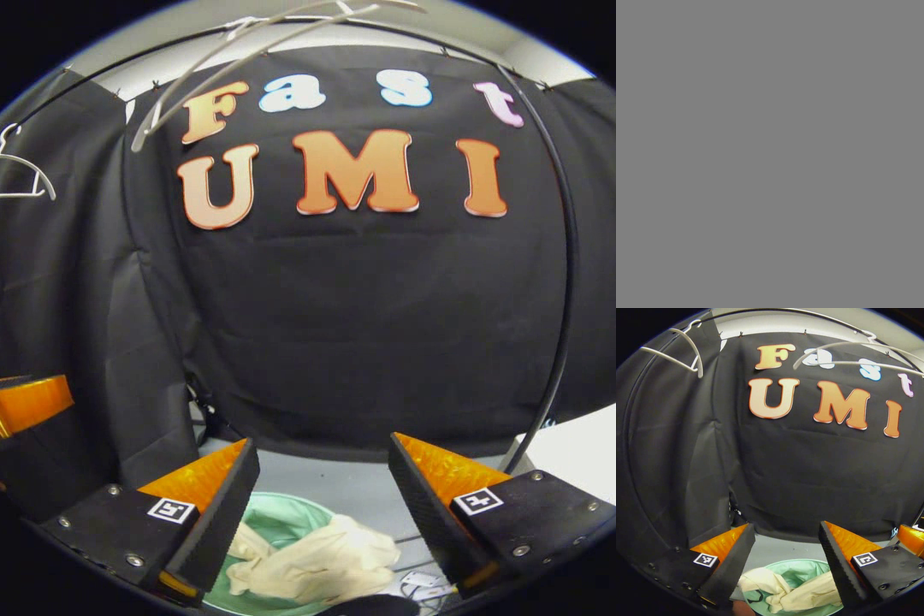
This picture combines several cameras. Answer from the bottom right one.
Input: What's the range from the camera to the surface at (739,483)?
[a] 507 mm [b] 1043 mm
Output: [b]
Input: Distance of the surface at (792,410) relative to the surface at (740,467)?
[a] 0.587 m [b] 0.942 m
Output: [a]
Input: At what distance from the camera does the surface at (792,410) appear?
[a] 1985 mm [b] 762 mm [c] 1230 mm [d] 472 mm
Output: [b]
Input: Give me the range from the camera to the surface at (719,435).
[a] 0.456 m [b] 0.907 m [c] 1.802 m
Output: [b]
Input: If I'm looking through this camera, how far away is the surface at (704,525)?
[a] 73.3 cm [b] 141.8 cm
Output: [a]
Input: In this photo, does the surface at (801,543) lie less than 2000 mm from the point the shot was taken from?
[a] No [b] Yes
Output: [b]
